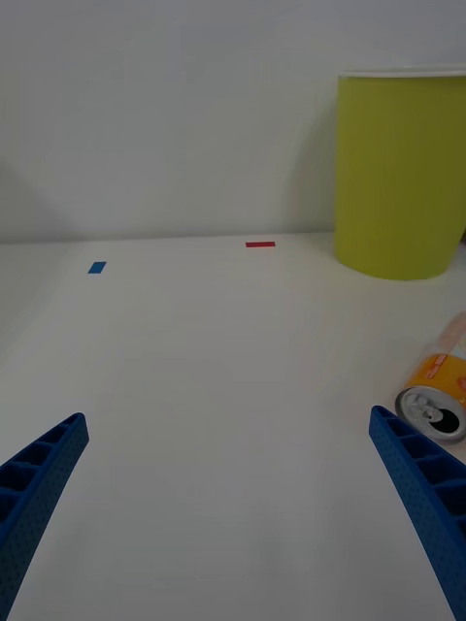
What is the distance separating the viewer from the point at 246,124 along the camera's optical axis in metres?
0.55

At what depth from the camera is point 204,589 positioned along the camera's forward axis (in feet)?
0.69

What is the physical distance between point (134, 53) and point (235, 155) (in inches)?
7.31

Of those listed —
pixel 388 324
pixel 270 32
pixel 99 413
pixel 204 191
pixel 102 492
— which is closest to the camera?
pixel 102 492

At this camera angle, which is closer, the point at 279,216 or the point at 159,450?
the point at 159,450

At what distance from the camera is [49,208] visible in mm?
618

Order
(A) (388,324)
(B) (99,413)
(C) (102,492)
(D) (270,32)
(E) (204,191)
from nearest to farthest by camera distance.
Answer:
(C) (102,492) < (B) (99,413) < (A) (388,324) < (D) (270,32) < (E) (204,191)

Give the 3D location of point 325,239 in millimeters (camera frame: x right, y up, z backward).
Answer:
(151, 118, -611)

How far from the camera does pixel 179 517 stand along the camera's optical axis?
0.24 meters

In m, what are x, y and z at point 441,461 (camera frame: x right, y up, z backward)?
(0.060, -0.043, -0.108)

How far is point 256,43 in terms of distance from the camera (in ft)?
1.62

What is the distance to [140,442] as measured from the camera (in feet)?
0.96

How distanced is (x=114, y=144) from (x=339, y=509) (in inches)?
21.67

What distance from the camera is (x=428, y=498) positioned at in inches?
3.72

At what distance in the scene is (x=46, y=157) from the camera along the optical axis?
1.881 feet

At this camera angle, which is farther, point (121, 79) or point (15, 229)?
point (15, 229)

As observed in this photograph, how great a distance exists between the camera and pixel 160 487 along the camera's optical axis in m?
0.26

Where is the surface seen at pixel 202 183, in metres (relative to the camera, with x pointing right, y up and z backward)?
(-0.046, 0.201, -0.596)

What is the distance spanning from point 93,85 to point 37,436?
465 millimetres

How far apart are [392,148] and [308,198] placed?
0.21m

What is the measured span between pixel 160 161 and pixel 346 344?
394mm

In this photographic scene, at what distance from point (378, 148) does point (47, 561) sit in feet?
1.52

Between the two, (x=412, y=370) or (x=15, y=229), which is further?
(x=15, y=229)
